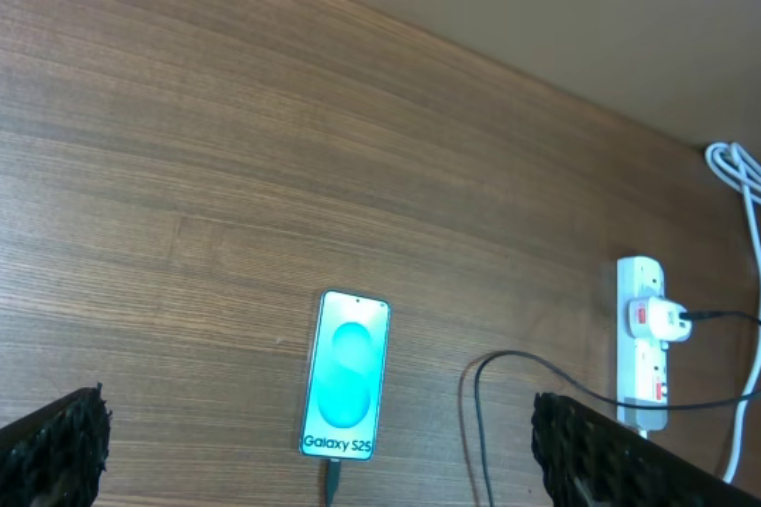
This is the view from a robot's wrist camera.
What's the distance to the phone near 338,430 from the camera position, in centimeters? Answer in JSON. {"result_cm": 40.4}
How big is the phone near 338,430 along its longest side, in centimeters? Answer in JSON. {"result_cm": 14.4}
